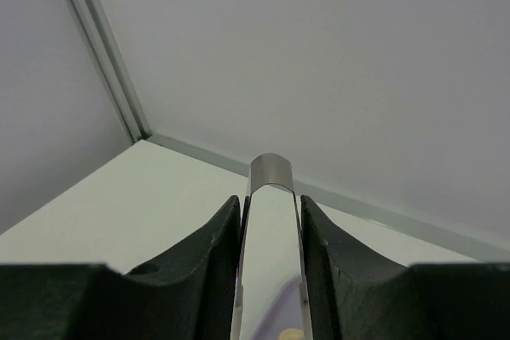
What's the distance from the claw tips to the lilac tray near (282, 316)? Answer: The gap between the jaw tips and the lilac tray near (282, 316) is about 169 mm.
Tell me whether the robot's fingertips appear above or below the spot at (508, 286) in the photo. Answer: The robot's fingertips appear above the spot at (508, 286) in the photo.
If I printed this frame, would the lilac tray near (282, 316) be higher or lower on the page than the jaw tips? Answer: In the frame, the lilac tray near (282, 316) appears lower than the jaw tips.
